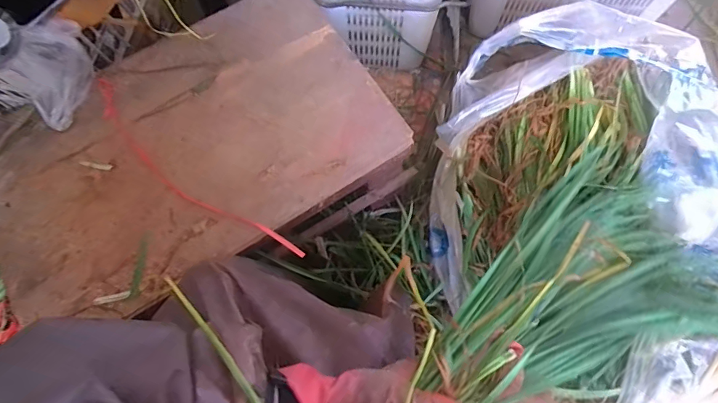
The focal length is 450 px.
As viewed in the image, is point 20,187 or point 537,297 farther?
point 20,187

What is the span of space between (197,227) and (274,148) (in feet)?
0.436

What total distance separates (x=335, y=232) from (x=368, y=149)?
0.305 meters

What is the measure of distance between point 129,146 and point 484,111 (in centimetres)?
47.4

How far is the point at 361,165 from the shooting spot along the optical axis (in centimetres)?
57.8

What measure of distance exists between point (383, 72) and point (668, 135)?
0.581m

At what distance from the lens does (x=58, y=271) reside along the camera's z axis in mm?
548

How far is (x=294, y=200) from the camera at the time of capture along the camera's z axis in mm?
563

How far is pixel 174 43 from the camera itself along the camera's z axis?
608 millimetres

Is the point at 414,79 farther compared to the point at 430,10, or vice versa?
the point at 414,79

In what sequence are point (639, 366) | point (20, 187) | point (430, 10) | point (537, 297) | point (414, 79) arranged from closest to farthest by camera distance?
point (537, 297) → point (639, 366) → point (20, 187) → point (430, 10) → point (414, 79)

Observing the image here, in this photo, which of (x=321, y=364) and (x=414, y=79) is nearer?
(x=321, y=364)

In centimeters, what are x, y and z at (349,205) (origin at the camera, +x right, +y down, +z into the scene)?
(-1.3, 0.6, 71.9)

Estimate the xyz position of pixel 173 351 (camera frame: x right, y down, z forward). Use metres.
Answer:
(-0.127, 0.103, 0.328)

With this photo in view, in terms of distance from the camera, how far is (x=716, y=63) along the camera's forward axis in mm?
987

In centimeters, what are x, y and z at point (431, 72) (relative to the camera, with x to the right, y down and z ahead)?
(16.2, -28.5, 97.8)

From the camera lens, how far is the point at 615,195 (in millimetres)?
550

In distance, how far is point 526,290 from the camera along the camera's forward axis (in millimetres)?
440

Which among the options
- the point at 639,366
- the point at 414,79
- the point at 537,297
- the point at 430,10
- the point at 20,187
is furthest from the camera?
the point at 414,79

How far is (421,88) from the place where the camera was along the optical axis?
0.963m

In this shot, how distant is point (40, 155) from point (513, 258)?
0.572 metres

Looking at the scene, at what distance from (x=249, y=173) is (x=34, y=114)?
0.271m

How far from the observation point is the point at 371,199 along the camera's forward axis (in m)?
0.723
